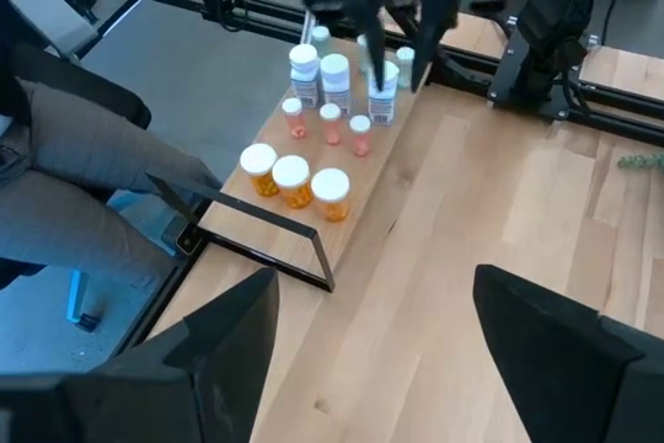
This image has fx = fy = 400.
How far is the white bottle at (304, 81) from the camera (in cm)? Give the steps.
Physical size ≈ 8.8 cm
Opposite edges: (304, 44), (304, 106)
Apparent size = 106 − 44 = 62 px
Depth = focal length × physical size ÷ apparent size = 400 × 8.8 ÷ 62 = 56.8 cm
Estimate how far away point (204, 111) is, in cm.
184.6
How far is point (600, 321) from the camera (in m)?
0.073
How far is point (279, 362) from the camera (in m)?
0.495
